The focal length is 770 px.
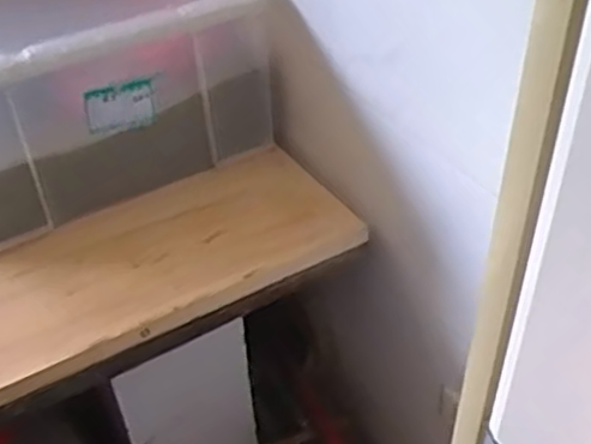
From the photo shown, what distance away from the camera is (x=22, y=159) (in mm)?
1233

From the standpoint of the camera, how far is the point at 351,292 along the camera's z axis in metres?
1.711

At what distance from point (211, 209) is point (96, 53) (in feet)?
1.037

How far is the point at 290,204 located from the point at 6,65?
497 mm

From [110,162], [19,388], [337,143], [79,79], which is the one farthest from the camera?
[337,143]

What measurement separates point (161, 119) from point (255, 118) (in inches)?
7.54

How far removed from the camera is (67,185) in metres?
1.308

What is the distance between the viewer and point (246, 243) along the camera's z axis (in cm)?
127.4

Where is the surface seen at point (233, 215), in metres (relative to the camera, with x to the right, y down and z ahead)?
(-0.105, -0.010, 1.336)

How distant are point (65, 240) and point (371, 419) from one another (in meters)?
0.803

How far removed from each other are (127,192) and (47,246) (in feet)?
0.579

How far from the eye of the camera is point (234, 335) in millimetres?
1346

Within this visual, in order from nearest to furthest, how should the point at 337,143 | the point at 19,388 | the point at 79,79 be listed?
the point at 19,388, the point at 79,79, the point at 337,143

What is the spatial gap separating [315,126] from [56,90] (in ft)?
1.881

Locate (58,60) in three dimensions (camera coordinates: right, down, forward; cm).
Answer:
(-33.6, -22.9, 115.1)

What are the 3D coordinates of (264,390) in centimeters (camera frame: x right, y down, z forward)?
(-6.9, 38.1, 172.4)

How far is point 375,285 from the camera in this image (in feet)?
5.602

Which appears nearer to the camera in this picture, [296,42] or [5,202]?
[5,202]

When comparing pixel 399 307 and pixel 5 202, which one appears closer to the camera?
pixel 5 202

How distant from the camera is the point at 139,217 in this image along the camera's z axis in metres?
1.342

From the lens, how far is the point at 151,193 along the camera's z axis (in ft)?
4.588

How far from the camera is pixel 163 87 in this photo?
4.315 ft
